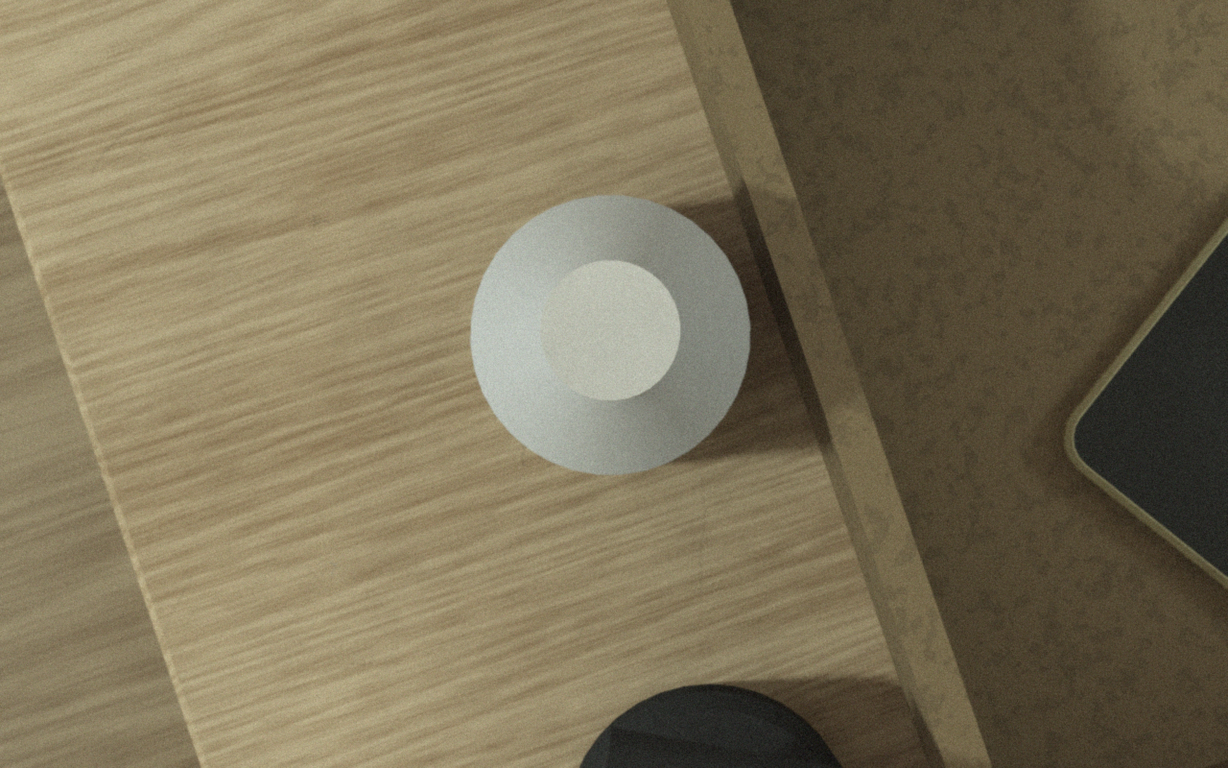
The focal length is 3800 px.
Q: I'd like to know the distance between the bottle at (610, 334) and point (998, 725). Measure in mm.
A: around 191mm
Q: How far is point (484, 564) from point (34, 726) in mm?
A: around 646mm
Q: Is it point (998, 725) or point (601, 287) that's closer to the camera?
A: point (601, 287)
Q: So is point (34, 726) further from the camera than 1000mm, would you say? Yes or no?
A: yes
Q: From point (537, 203), how far is point (601, 737) in mm?
A: around 134mm
Q: Is the bottle at (610, 334) further away from the camera than point (537, 203)? Yes or no?
A: no
